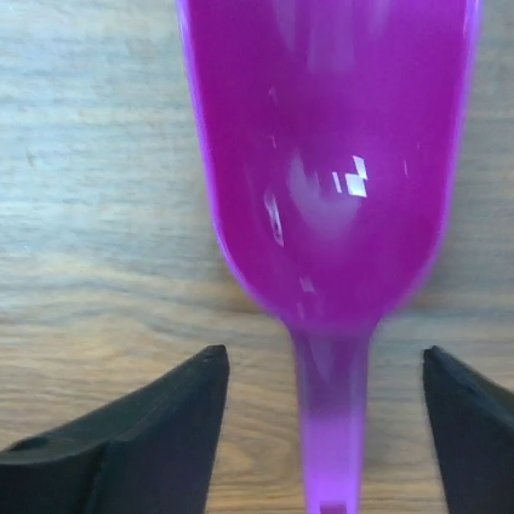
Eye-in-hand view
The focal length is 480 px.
> How much more forward travel do the fingers need to be level with the purple scoop at (331,182)? Answer in a sentence.
It's 1.6 inches.
> pointing line of jaws within 2 inches of the purple scoop at (331,182)
Yep.
